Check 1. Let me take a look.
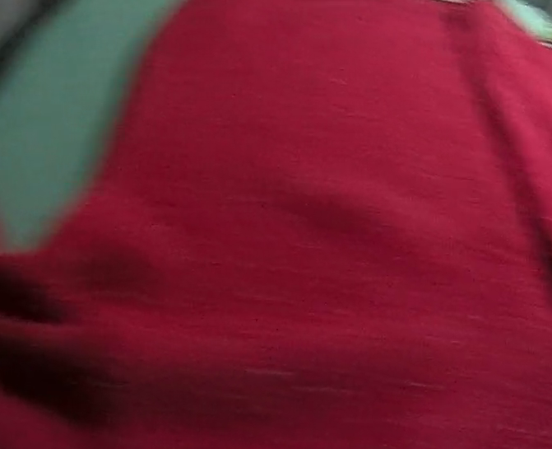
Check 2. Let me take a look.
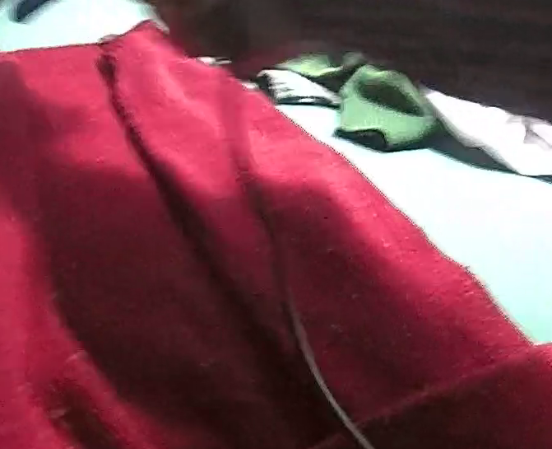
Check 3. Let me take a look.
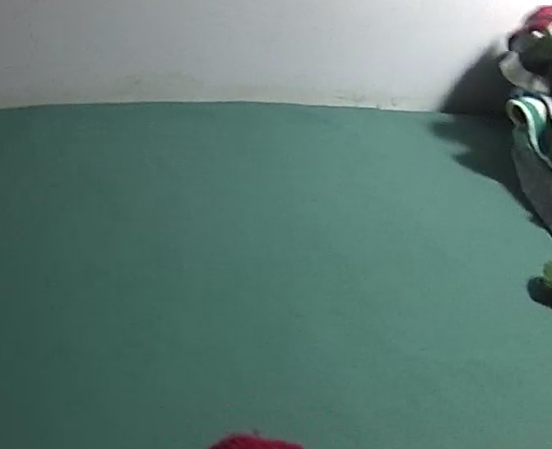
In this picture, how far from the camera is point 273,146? 44.3 centimeters.
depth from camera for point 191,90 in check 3 47.9 centimeters.
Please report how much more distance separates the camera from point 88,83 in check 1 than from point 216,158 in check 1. 6.1 centimeters.
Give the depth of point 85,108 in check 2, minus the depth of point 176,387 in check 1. 18.6 centimeters.
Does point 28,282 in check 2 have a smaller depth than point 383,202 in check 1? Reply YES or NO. YES.
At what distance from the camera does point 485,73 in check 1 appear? 43.6 centimeters.
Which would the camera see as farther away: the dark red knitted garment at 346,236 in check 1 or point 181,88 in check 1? Point 181,88 in check 1.
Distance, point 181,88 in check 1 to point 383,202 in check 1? 14.2 centimeters.
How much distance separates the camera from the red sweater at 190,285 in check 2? 26.8 centimeters.
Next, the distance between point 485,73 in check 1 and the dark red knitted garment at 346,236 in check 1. 23.0 centimeters.
